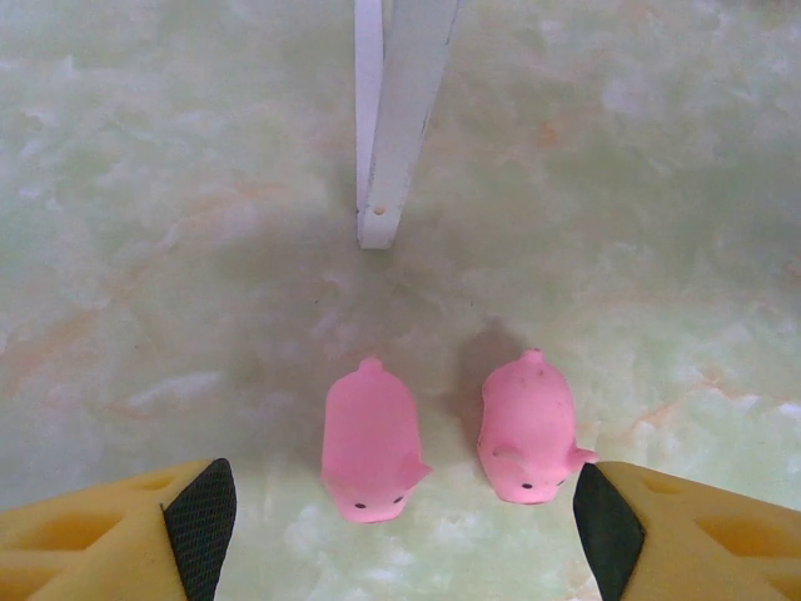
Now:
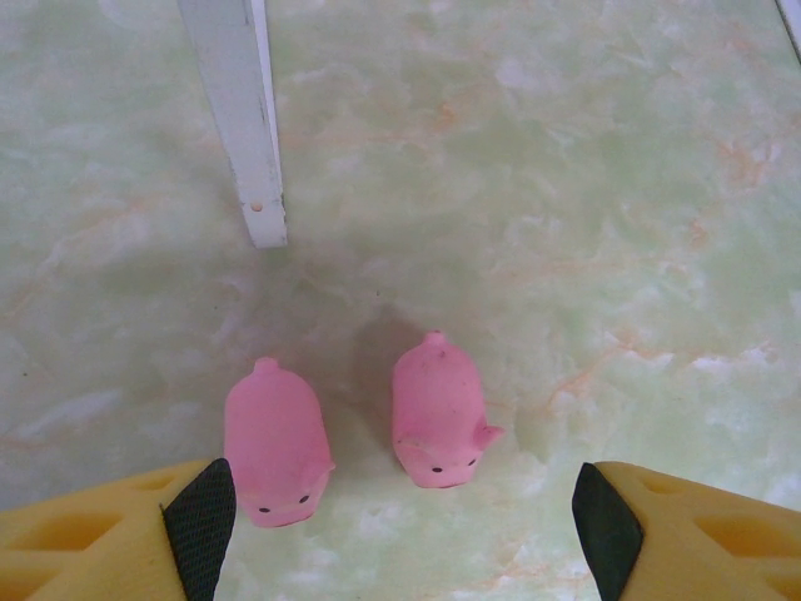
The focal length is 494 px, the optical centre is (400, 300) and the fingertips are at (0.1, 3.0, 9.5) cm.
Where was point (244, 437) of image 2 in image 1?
[343, 432]
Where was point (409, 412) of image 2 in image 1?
[504, 426]
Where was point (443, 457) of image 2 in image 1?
[536, 475]
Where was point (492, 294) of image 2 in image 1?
[582, 317]
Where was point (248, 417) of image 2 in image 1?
[352, 414]
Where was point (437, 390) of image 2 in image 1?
[534, 407]
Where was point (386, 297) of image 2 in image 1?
[479, 309]
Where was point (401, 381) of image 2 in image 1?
[496, 394]
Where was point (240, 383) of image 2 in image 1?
[344, 379]
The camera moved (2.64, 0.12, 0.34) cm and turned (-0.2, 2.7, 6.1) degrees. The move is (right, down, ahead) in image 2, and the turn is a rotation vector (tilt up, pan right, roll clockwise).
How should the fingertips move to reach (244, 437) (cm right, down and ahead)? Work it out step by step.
In image 1: (343, 432)
Lens distortion: small
Without the rotation = (343, 432) rotated by (0.2, -2.7, -6.1) degrees = (334, 438)
Shift in x = 334 - 244 = 90 px
Pixels from centre = 334 - 400 = -66 px
Depth = (focal length * move right - pixels from centre * move ahead) / shift = (494 * 2.64 - (-66) * 0.34) / 90 = (1304.16 - (-22.44)) / 90 = 1326.6 / 90 = 14.7 cm
Right of the camera = (x - centre x) * depth / focal length = (244 - 400) * 14.7 / 494 = -4.6 cm
Down from the camera = (y - centre y) * depth / focal length = (437 - 300) * 14.7 / 494 = 4.1 cm
From the fingertips = (right, down, depth) - fingertips = (-4.6, 4.1, 14.7) - (0.1, 3.0, 9.5) = (-4.7, 1.1, 5.2) cm
Between the fingers? no
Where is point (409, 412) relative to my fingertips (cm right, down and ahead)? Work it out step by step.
In image 1: (504, 426)
Lens distortion: small
Without the rotation = (504, 426) rotated by (0.2, -2.7, -6.1) degrees = (492, 413)
Shift in x = 492 - 409 = 83 px
Pixels from centre = 492 - 400 = 92 px
Depth = (focal length * move right - pixels from centre * move ahead) / shift = (494 * 2.64 - 92 * 0.34) / 83 = (1304.16 - 31.28) / 83 = 1272.88 / 83 = 15.3 cm
Right of the camera = (x - centre x) * depth / focal length = (409 - 400) * 15.3 / 494 = 0.3 cm
Down from the camera = (y - centre y) * depth / focal length = (412 - 300) * 15.3 / 494 = 3.5 cm
From the fingertips = (right, down, depth) - fingertips = (0.3, 3.5, 15.3) - (0.1, 3.0, 9.5) = (0.2, 0.5, 5.8) cm
Between the fingers? no
